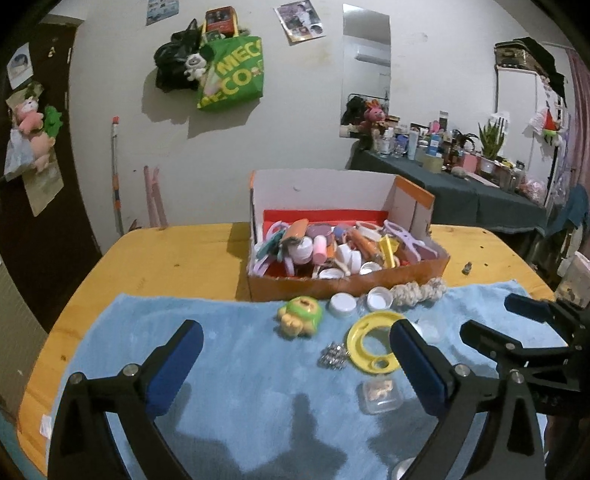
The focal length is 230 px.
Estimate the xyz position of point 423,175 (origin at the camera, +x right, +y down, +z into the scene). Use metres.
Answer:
(0.489, -0.253, 0.762)

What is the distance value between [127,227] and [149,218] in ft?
0.648

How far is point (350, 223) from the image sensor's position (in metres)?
0.453

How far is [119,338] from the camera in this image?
200 millimetres

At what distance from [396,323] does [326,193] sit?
357 mm

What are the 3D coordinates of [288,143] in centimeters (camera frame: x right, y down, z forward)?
(-3.4, -53.1, 119.8)

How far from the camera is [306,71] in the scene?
98.9 cm

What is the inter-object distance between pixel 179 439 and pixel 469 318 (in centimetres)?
36.1

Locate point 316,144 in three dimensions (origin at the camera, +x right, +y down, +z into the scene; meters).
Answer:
(0.120, -0.537, 1.217)

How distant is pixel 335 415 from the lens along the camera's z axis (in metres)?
0.154

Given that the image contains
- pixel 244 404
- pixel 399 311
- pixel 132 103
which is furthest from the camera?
pixel 132 103

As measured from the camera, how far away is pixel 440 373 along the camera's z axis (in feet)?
0.187

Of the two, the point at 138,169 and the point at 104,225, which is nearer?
the point at 138,169

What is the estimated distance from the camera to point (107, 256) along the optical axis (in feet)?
1.177

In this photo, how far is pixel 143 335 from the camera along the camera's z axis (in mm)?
213

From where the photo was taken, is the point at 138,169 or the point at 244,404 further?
the point at 138,169

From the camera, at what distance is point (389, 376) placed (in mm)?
183

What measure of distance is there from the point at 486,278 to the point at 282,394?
0.402 metres

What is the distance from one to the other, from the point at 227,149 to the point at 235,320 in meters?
1.132

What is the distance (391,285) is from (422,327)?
0.070 meters

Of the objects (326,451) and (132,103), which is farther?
(132,103)

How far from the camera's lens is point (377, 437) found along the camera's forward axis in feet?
0.429

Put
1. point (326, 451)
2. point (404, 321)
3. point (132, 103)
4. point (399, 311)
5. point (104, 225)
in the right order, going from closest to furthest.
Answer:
1. point (404, 321)
2. point (326, 451)
3. point (399, 311)
4. point (132, 103)
5. point (104, 225)
